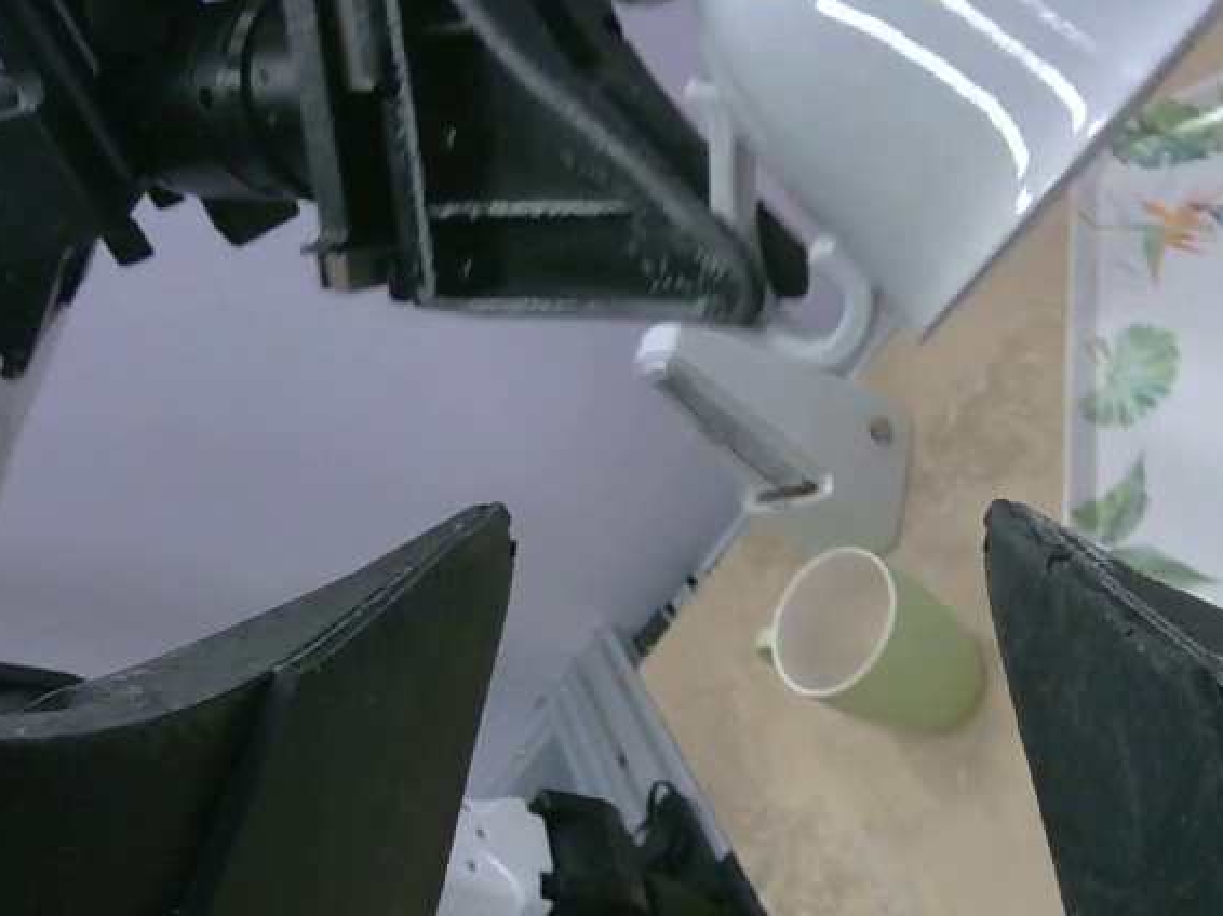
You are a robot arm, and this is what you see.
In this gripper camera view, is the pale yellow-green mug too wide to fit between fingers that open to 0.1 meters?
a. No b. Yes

a. No

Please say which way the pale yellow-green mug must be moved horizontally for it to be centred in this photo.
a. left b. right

a. left

